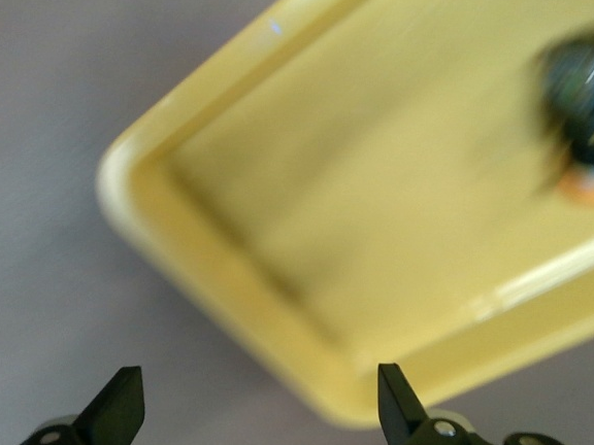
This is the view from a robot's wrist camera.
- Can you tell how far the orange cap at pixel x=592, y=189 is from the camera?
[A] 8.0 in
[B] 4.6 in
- [A]
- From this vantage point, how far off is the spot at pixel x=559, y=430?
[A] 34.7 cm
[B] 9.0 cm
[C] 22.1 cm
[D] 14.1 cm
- [A]
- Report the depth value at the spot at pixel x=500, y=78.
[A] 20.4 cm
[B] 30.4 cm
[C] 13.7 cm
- [A]
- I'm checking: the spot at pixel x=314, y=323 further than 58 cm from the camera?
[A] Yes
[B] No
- [B]
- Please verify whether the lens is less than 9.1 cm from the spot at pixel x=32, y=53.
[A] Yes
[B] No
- [B]
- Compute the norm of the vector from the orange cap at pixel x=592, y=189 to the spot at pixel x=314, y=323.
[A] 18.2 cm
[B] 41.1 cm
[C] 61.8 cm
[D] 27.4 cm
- [A]
